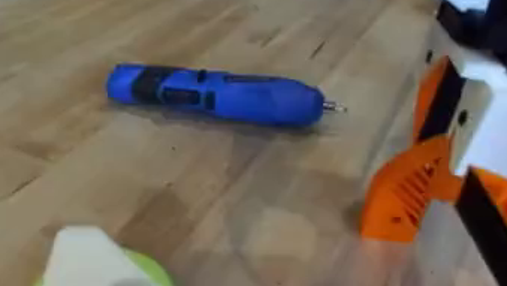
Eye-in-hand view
Question: What does the blue electric screwdriver seen at x=219, y=95 measure lengthwise? Roughly is fine.
Answer: close to 234 mm

Question: i need the depth for the blue electric screwdriver seen at x=219, y=95
Roughly is fine.
Answer: Depth: 500 mm.

Question: how wide the blue electric screwdriver seen at x=219, y=95 is? Roughly is fine.
Answer: I'd say 43 mm.

